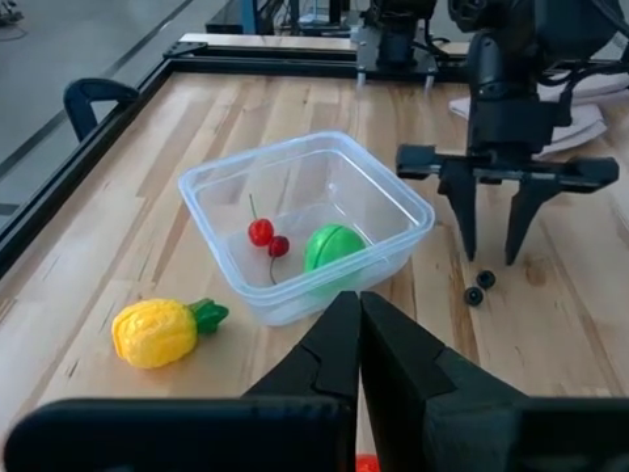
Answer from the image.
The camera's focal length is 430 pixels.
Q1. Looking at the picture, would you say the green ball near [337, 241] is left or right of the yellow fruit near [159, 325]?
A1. right

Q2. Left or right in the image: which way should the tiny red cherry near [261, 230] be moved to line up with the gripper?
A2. right

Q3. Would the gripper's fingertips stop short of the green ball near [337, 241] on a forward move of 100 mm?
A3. yes

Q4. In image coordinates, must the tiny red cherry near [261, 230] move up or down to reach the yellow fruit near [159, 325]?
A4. down

